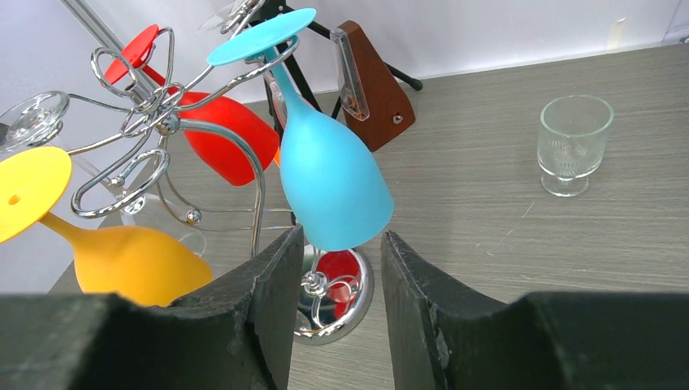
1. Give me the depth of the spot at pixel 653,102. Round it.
0.49 metres
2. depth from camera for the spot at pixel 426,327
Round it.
0.06 metres
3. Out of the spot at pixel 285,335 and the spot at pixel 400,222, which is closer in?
The spot at pixel 285,335
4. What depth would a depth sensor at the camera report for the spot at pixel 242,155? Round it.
0.39 metres
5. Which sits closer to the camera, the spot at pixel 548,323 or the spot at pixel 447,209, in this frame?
The spot at pixel 548,323
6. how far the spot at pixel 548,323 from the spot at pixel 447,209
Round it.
0.48 metres
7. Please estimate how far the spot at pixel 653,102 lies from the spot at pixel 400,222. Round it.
0.40 metres
